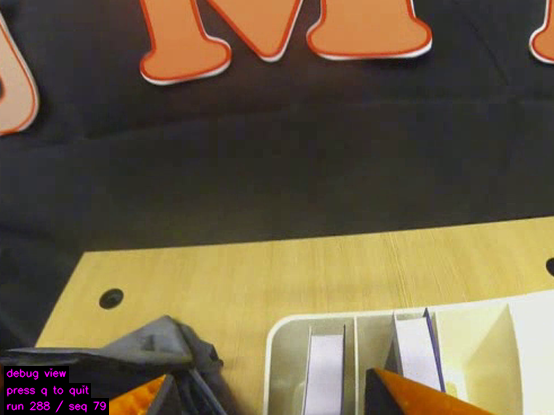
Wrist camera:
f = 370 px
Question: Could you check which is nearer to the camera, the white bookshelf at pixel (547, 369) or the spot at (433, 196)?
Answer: white bookshelf at pixel (547, 369)

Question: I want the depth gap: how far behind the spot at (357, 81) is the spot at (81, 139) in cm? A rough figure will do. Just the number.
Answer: 7

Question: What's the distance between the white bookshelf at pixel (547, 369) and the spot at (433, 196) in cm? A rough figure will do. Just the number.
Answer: 39

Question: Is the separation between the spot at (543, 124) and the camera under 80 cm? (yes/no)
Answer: Yes.

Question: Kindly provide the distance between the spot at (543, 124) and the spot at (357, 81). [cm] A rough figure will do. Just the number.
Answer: 33

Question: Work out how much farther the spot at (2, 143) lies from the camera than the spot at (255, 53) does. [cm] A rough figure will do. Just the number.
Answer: 10

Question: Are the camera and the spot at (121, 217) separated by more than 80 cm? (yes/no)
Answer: No.

